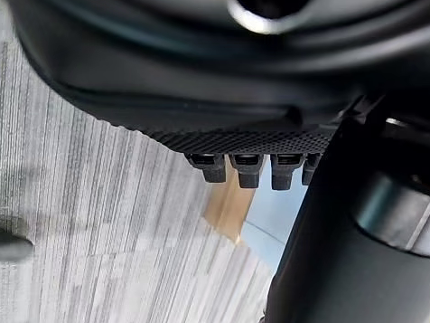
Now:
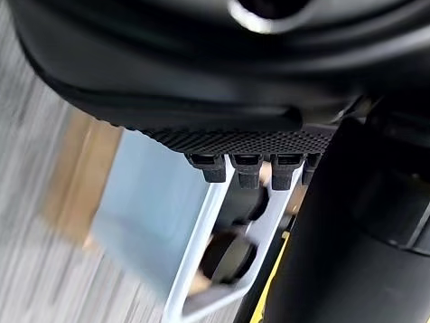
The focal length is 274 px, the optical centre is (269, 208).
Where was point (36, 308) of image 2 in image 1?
[197, 276]
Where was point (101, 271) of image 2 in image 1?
[235, 251]
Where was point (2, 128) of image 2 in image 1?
[184, 159]
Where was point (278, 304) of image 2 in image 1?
on the gripper
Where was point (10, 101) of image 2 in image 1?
hidden
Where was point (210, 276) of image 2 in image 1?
hidden
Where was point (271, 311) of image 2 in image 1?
on the gripper
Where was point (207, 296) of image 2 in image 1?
hidden
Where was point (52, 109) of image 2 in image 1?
hidden
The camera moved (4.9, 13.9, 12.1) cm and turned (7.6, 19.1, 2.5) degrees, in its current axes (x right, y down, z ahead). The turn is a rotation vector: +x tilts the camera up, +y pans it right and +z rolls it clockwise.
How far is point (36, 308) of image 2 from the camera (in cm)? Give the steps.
Match in image 1: (197, 276)
Lens distortion: small
With the camera's turn undone = (197, 276) rotated by (-7.6, -19.1, -2.5) degrees = (83, 338)
Shift in x = 83 − 36 = 47 px
Pixels from centre = 83 − 269 = -186 px
Depth = (focal length × move right − pixels from centre × move ahead) ÷ shift = (274 × 4.9 − (-186) × 12.1) ÷ 47 = (1342.6 − (-2250.6)) ÷ 47 = 3593.2 ÷ 47 = 76.5 cm
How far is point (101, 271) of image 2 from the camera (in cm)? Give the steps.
Match in image 1: (235, 251)
Lens distortion: small
With the camera's turn undone = (235, 251) rotated by (-7.6, -19.1, -2.5) degrees = (134, 300)
Shift in x = 134 − 101 = 33 px
Pixels from centre = 134 − 269 = -135 px
Depth = (focal length × move right − pixels from centre × move ahead) ÷ shift = (274 × 4.9 − (-135) × 12.1) ÷ 33 = (1342.6 − (-1633.5)) ÷ 33 = 2976.1 ÷ 33 = 90.2 cm
